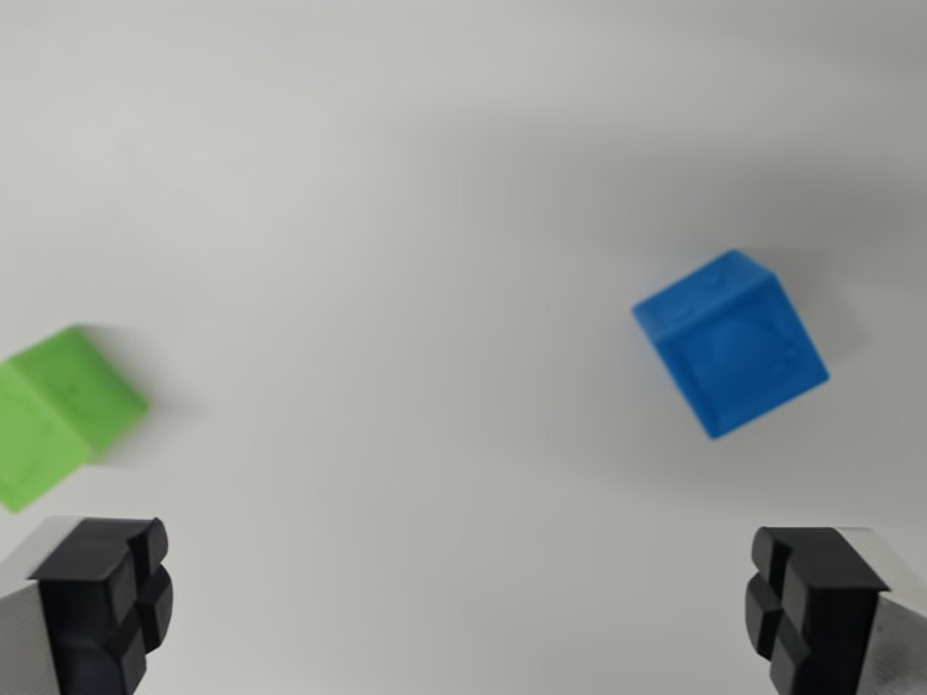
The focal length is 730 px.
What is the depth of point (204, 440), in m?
0.373
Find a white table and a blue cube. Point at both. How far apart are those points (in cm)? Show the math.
White table: pixel (406, 217), depth: about 33.7 cm
Blue cube: pixel (732, 346), depth: about 30.2 cm
Difference in the image plane: about 14.9 cm
Depth difference = 33.7 - 30.2 = 3.5 cm
Total distance = sqrt(difference in the image plane^2 + depth difference^2) = sqrt(14.9^2 + 3.5^2) = 15.3 cm
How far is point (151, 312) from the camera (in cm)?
35.3
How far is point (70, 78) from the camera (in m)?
0.322
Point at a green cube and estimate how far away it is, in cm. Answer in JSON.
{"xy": [58, 411], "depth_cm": 31.8}
